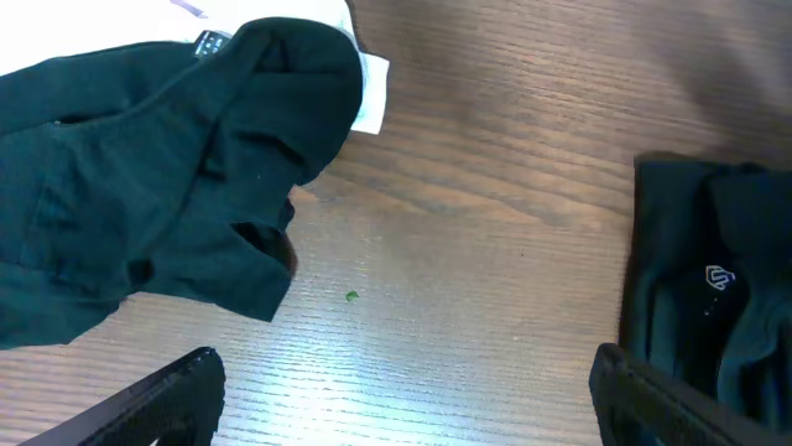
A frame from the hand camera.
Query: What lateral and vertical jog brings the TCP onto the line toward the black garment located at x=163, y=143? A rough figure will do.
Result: 5 inches left and 1 inch up, then it's aligned.
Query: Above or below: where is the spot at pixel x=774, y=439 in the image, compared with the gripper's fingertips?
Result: The spot at pixel x=774, y=439 appears below the gripper's fingertips in the image.
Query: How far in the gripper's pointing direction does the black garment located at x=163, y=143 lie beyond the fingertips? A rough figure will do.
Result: I'd say 6 inches.
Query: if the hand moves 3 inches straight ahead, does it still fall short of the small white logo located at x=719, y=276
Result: yes
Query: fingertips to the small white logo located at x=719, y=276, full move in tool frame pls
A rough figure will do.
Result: Using the gripper's own axes, the move from the fingertips to the small white logo located at x=719, y=276 is 8 inches right, 3 inches down and 6 inches forward.
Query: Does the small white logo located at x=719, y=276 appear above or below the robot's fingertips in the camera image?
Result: The small white logo located at x=719, y=276 appears above the robot's fingertips in the camera image.
